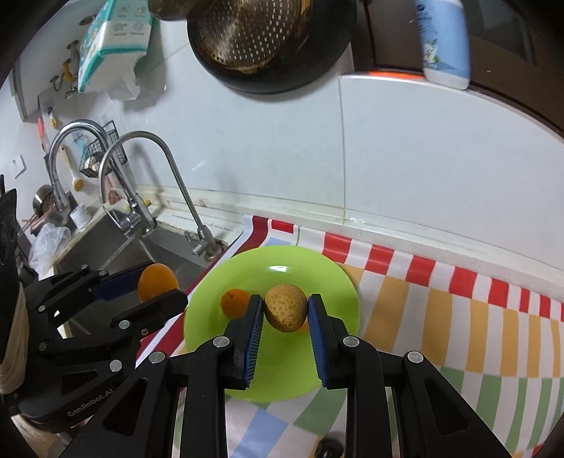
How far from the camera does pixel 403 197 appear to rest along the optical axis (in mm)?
247

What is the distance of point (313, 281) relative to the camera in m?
0.282

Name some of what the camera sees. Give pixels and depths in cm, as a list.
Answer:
- striped cloth [458,310]: 21.2 cm
- brown speckled pear-like fruit [284,306]: 11.1 cm
- orange [157,279]: 12.9 cm
- green plate [338,292]: 25.7 cm

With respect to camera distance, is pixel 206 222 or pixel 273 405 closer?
pixel 273 405

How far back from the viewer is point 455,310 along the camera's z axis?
0.213 metres

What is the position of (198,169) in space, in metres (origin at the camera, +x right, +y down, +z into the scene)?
(-0.180, -0.150, 0.406)

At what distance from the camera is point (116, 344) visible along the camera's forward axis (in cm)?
7.5

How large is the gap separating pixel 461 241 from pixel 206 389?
32.9 cm

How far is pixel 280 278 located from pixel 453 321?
0.250 meters

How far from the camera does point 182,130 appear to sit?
1.134ft

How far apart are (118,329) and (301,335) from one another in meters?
0.196

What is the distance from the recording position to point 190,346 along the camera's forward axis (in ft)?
0.734

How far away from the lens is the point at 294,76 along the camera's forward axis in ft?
0.613

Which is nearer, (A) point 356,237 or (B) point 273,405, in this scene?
(B) point 273,405

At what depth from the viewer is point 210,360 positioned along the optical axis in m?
0.065

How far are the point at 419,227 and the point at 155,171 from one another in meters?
0.609

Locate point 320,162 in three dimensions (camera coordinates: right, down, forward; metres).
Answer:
(0.047, -0.107, 0.276)

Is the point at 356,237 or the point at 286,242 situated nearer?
the point at 356,237
